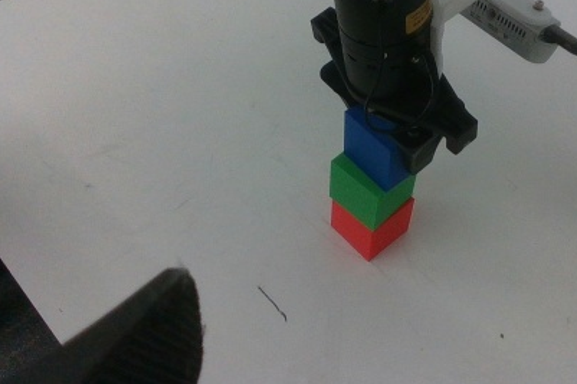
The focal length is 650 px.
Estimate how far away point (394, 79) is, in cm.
36.3
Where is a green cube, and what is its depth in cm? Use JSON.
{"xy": [373, 203], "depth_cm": 49.3}
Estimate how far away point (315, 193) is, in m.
0.595
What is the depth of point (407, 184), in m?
0.503
